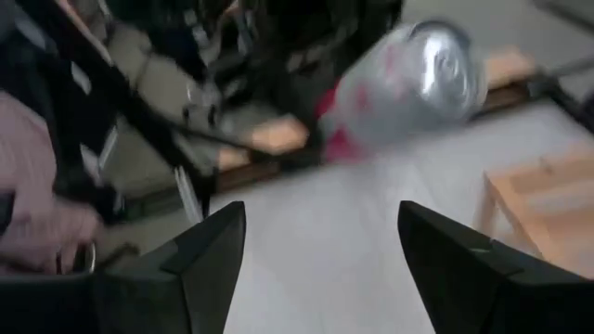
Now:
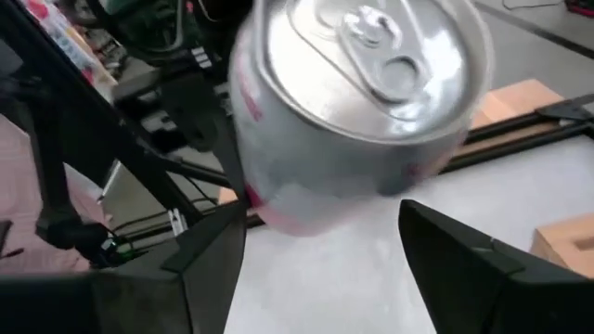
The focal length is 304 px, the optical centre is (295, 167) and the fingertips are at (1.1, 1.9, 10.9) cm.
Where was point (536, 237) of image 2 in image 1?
[485, 179]
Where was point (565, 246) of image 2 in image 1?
[504, 184]
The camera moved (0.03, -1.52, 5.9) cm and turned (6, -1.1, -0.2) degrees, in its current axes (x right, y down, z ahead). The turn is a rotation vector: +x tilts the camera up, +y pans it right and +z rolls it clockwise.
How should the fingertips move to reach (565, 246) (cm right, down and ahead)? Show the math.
Match in image 1: (504, 184)
Lens distortion: small
With the camera's turn undone = (504, 184) rotated by (-6, 1.1, 0.2) degrees = (515, 217)
Disparity in x = 515 − 565 = -50 px
Pixels from centre = 515 − 295 = 220 px
Depth = (focal length × move right − pixels from centre × move ahead) / disparity = (304 × 0.03 − 220 × 5.9) / (-50) = (9.12 − 1298) / (-50) = -1288.88 / (-50) = 25.8 cm
Right of the camera ≈ 23.3 cm
Down from the camera ≈ 6.8 cm
From the fingertips = (right, down, depth) − fingertips = (23.3, 6.8, 25.8) − (1.1, 1.9, 10.9) = (22.2, 4.9, 14.9) cm
Between the fingers? no
